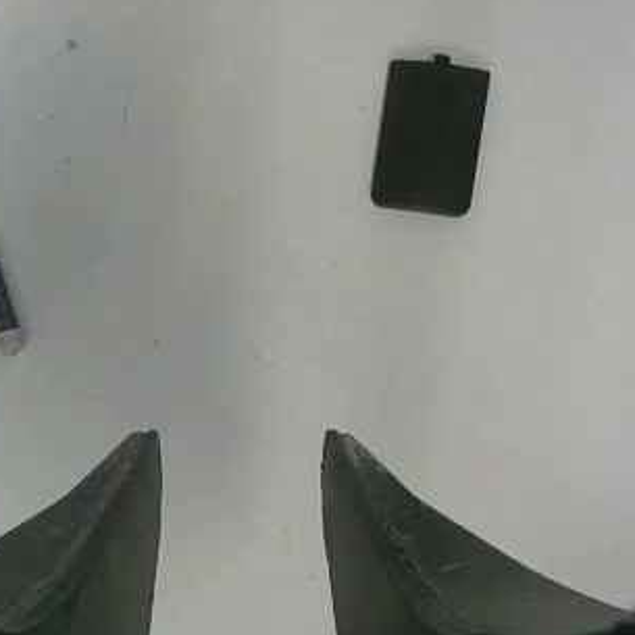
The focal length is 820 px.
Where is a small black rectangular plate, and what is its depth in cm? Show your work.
Pixel: (434, 115)
Endpoints: (419, 210), (442, 58)
Size in the image = sqrt((442 - 419)^2 + (210 - 58)^2) = 154 px
True size: about 5.9 cm
Depth = focal length * true size / size in the image = 820 * 5.9 / 154 = 31.4 cm
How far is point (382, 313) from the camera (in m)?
0.32
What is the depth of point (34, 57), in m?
0.33
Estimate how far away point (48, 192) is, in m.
0.33
